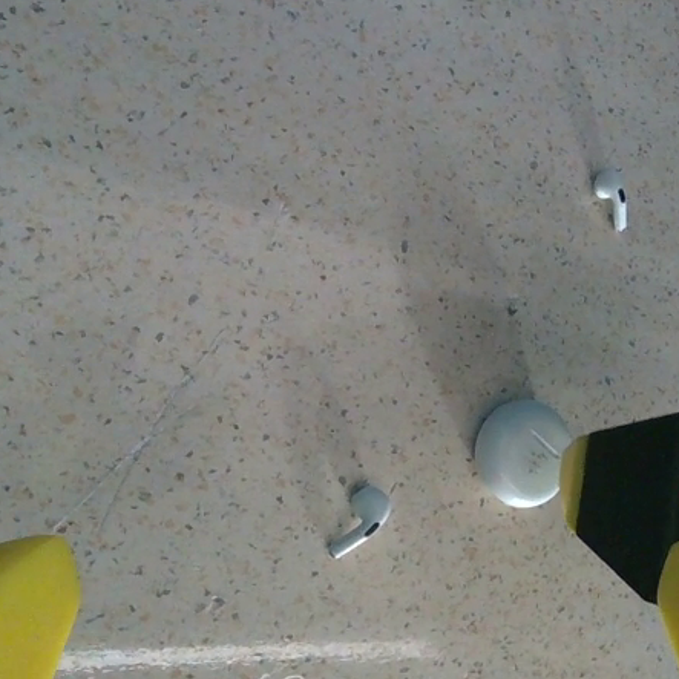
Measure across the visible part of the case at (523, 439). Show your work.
Real size ≈ 5.0 cm
Edge pixels: (506, 505), (534, 399)
Apparent size = sqrt((534 - 506)^2 + (505 - 399)^2) = 110 px
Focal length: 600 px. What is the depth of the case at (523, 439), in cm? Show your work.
Depth = focal length * real size / apparent size = 600 * 5.0 / 110 = 27.3 cm
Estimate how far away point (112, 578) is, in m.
0.218
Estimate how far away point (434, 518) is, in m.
0.272
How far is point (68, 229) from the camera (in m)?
0.212
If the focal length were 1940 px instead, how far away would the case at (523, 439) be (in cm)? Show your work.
Depth = focal length * real size / apparent size = 1940 * 5.0 / 110 = 88.2 cm
